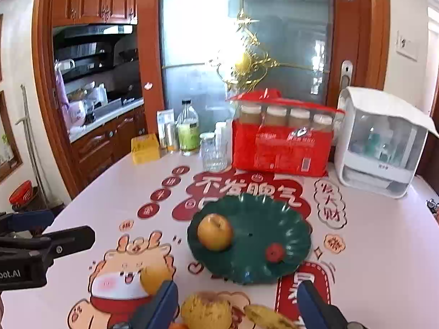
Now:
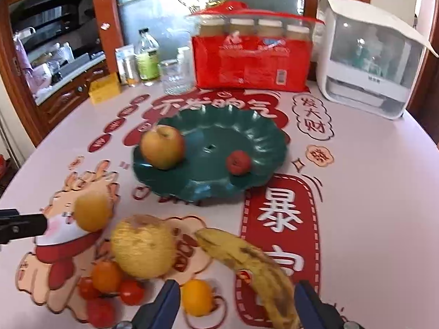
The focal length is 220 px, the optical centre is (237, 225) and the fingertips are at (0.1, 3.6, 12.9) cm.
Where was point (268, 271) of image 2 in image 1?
out of view
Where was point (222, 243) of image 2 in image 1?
[265, 316]
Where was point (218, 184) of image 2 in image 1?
[259, 270]
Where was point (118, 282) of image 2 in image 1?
out of view
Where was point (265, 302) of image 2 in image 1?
out of view
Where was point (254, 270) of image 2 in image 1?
out of view
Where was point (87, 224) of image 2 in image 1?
[152, 289]
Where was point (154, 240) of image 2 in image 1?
[220, 312]
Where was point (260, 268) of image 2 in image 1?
out of view
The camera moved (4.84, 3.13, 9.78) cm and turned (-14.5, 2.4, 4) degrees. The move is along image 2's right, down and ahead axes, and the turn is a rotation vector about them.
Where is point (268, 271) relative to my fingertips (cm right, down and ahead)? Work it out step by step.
Match in image 1: out of view, so can't triangulate
Depth ≈ 19.4 cm
Right of the camera ≈ 2.8 cm
Down from the camera ≈ 4.2 cm
From the fingertips = (right, down, depth) - fingertips = (2.8, 4.2, 19.4) - (0.1, 3.6, 12.9) = (2.7, 0.6, 6.5) cm
Between the fingers? no
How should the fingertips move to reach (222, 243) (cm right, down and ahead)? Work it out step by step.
Match in image 1: (265, 316)
Lens distortion: too large to triangulate
Depth ≈ 21.5 cm
Right of the camera = (x - centre x) * depth / focal length = (222 - 237) * 21.5 / 220 = -1.5 cm
Down from the camera = (y - centre y) * depth / focal length = (243 - 225) * 21.5 / 220 = 1.8 cm
From the fingertips = (right, down, depth) - fingertips = (-1.5, 1.8, 21.5) - (0.1, 3.6, 12.9) = (-1.6, -1.8, 8.6) cm
Between the fingers? no
